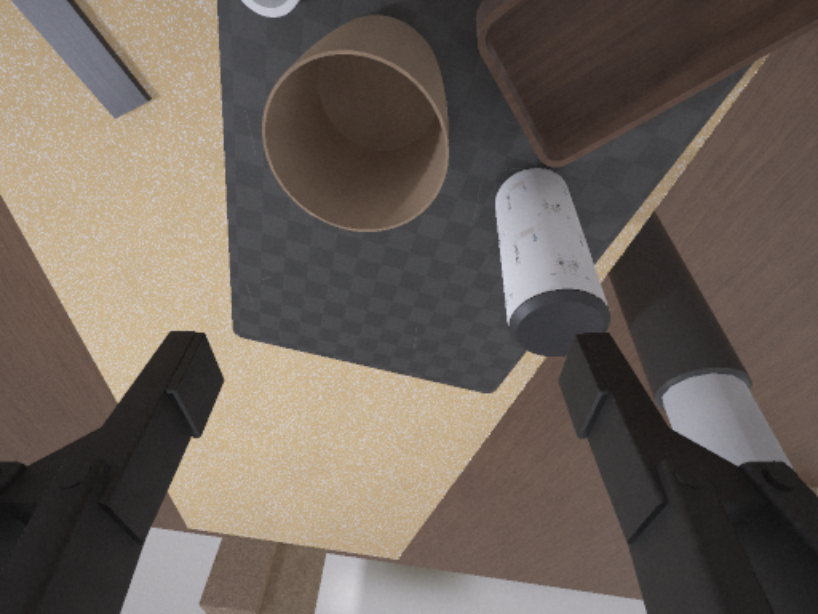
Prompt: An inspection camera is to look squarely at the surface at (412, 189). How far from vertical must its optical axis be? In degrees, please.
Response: 87°.

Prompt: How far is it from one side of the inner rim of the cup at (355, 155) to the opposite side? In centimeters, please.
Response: 8.9 centimeters.

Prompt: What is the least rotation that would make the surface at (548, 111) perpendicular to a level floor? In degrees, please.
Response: 90°.

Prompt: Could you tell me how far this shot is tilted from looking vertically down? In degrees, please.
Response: 46°.

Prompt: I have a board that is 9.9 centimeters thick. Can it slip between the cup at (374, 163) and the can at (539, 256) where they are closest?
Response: No.

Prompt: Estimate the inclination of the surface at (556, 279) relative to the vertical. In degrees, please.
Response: 0°.

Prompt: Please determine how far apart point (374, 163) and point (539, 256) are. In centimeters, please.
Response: 12.8 centimeters.

